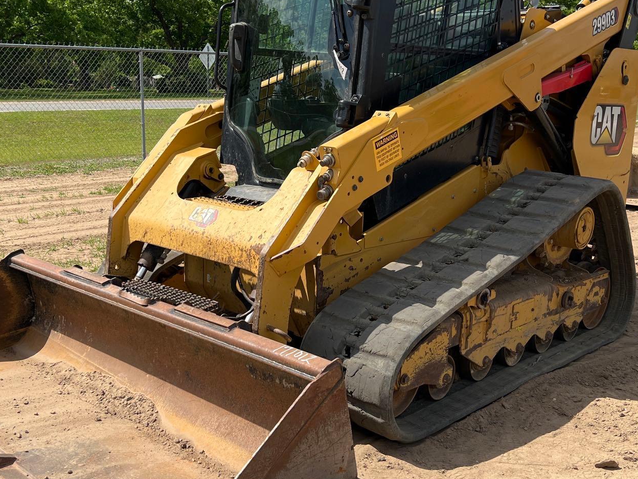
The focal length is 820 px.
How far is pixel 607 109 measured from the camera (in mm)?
6005

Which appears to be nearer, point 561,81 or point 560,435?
point 560,435

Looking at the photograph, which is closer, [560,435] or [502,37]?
[560,435]

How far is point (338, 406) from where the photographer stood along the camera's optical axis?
125 inches

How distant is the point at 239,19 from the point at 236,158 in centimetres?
86

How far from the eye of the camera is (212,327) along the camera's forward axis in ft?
11.9

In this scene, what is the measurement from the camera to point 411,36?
4.57 meters

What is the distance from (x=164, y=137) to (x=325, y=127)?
127cm

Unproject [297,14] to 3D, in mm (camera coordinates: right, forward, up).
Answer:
(-123, 4678, 1285)

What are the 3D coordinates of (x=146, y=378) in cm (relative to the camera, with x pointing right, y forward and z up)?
(-89, 420, -72)

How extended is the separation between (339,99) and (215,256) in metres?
1.10

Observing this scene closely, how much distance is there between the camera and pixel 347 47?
173 inches

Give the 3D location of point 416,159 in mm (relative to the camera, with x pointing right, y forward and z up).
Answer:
(559, 4757, 460)

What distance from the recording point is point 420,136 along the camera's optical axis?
4.40m

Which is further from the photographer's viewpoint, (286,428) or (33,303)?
(33,303)

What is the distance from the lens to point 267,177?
4830mm

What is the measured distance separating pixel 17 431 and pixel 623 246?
4.14m

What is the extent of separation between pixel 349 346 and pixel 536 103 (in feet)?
7.42

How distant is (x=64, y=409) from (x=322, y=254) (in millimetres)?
1507

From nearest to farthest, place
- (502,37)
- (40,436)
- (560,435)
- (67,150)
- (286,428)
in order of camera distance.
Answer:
(286,428) < (40,436) < (560,435) < (502,37) < (67,150)

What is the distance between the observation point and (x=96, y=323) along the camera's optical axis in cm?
448

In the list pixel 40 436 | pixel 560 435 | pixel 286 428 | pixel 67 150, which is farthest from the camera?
pixel 67 150

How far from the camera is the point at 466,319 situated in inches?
172
